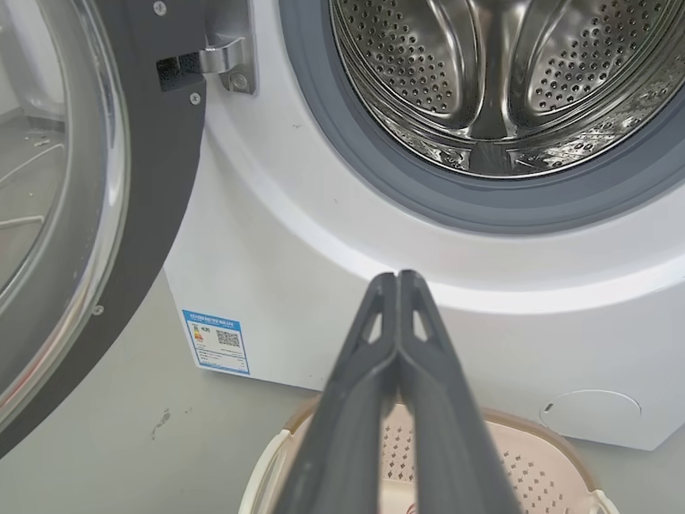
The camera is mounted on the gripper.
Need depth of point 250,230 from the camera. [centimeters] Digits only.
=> 42.7
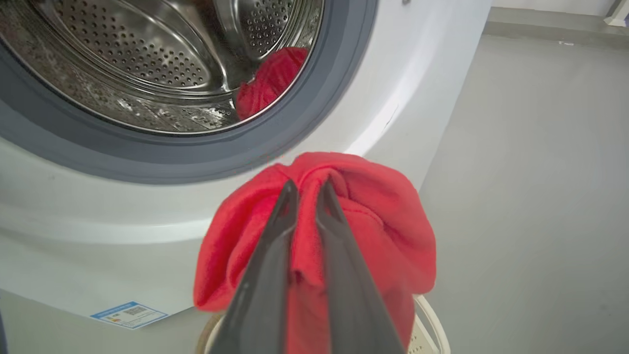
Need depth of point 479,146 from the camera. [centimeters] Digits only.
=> 69.9
